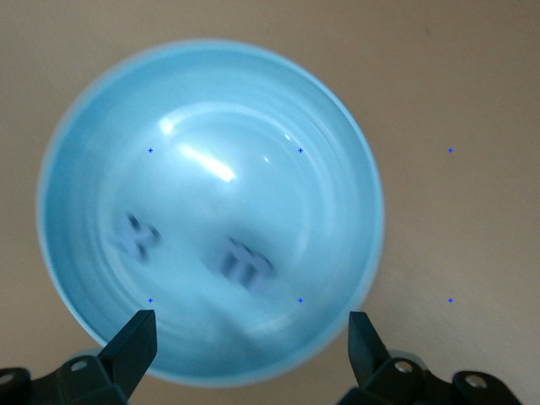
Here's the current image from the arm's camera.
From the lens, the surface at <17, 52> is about 21.1 cm away.
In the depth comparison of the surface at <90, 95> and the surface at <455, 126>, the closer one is the surface at <90, 95>.
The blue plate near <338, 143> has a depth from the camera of 20.2 cm.
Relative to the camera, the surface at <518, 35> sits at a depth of 22.0 cm.
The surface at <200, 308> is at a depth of 21.0 cm.
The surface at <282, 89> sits 20.2 cm from the camera.
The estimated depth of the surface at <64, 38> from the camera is 21.2 cm.
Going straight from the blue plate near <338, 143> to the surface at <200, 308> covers 13.6 cm.
